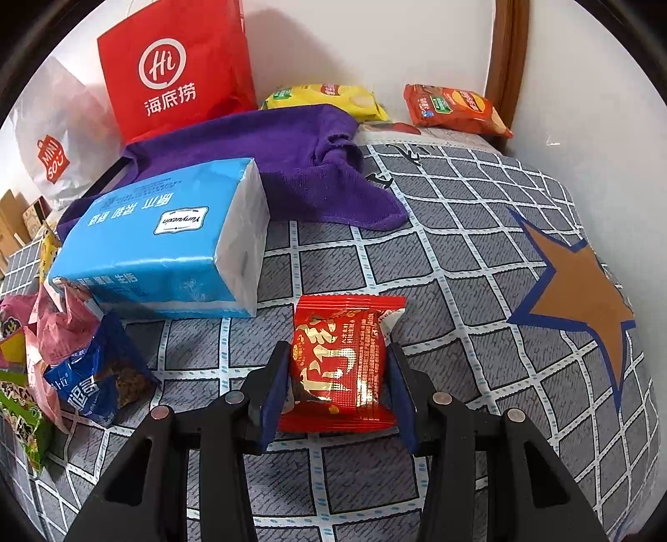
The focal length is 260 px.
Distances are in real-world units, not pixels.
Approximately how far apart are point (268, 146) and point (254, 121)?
71 mm

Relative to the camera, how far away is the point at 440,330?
5.03 inches

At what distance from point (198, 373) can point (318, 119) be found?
0.304m

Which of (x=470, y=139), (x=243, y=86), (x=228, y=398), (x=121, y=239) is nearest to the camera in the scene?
(x=228, y=398)

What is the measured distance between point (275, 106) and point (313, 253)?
0.274 m

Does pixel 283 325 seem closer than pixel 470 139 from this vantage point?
Yes

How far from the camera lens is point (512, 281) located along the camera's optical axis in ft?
0.476

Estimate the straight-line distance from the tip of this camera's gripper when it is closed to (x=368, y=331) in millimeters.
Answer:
31

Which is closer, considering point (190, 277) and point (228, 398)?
point (228, 398)

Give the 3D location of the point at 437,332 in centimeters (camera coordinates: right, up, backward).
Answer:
(5.2, -2.6, -12.7)

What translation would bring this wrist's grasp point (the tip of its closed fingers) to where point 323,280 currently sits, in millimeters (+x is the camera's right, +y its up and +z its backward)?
(-10, 39, -21)

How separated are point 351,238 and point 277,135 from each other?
21.0cm

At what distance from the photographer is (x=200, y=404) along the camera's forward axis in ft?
0.343

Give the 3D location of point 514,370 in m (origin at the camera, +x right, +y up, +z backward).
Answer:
(0.094, -0.046, -0.109)

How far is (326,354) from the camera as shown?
102 millimetres

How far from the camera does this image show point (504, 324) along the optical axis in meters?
0.127

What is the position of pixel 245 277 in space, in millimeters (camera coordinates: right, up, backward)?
(-47, 3, -123)

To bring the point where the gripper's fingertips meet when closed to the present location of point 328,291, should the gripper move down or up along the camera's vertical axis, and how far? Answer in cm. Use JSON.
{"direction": "up", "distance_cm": 3.2}

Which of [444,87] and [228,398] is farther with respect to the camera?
[444,87]

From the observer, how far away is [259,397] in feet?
0.248

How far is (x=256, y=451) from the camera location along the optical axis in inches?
2.42

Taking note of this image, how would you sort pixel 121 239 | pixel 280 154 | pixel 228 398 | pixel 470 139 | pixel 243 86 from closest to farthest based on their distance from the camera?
pixel 228 398 < pixel 121 239 < pixel 280 154 < pixel 243 86 < pixel 470 139

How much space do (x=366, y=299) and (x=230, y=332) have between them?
0.075 m

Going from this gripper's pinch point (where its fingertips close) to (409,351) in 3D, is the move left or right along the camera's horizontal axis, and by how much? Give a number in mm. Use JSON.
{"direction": "right", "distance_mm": 35}

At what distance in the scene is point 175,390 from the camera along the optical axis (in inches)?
4.25

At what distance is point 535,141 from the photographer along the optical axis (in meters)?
0.321

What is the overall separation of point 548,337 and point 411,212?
0.421 feet
